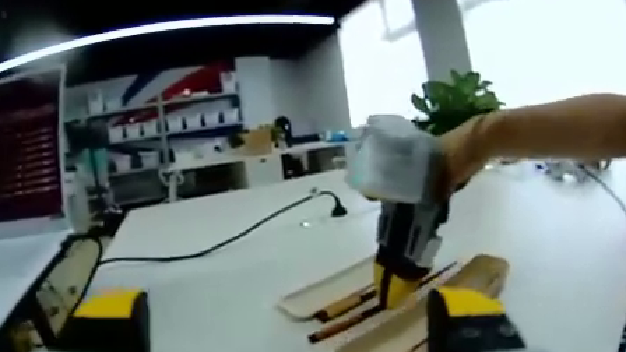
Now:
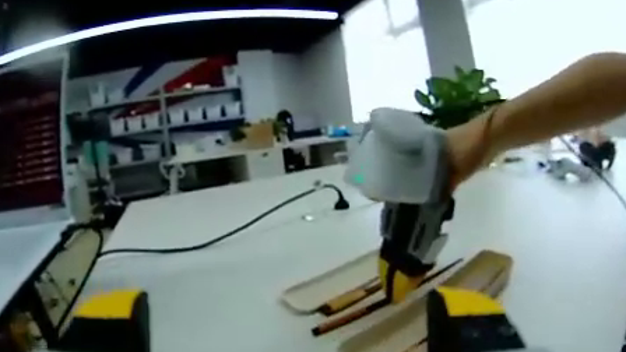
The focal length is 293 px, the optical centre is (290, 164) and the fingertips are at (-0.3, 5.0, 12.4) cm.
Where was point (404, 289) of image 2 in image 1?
[401, 294]
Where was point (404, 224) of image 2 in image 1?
[400, 228]
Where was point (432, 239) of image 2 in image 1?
[426, 243]
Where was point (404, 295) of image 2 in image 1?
[400, 300]
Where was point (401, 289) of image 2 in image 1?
[397, 295]
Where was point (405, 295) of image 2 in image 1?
[402, 299]
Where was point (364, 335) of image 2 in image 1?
[360, 341]
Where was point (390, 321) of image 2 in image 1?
[387, 326]
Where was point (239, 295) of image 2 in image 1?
[237, 302]
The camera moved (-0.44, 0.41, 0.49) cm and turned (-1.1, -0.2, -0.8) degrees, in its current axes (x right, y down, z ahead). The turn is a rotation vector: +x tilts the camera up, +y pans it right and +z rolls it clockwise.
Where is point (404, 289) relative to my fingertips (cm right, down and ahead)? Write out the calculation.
Match in image 1: (401, 294)
Lens distortion: too large to triangulate
Depth by eye ≈ 26.3 cm
Right of the camera ≈ 11.7 cm
Down from the camera ≈ 12.8 cm
From the fingertips = (right, down, depth) − fingertips = (11.7, 12.8, 26.3) − (-0.3, 5.0, 12.4) = (12.0, 7.8, 13.9) cm
Is that point where the fingertips would close? no
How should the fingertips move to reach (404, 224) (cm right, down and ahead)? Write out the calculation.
Match in image 1: (400, 228)
Lens distortion: small
Without the rotation = (400, 228) rotated by (1.1, 0.2, 0.8) degrees = (400, 224)
Parallax in x = 400 − 404 = -4 px, too small to triangulate
Depth by eye ≈ 27.2 cm
Right of the camera ≈ 11.4 cm
Down from the camera ≈ 5.9 cm
From the fingertips = (right, down, depth) − fingertips = (11.4, 5.9, 27.2) − (-0.3, 5.0, 12.4) = (11.7, 0.9, 14.8) cm
Is that point where the fingertips would close? no
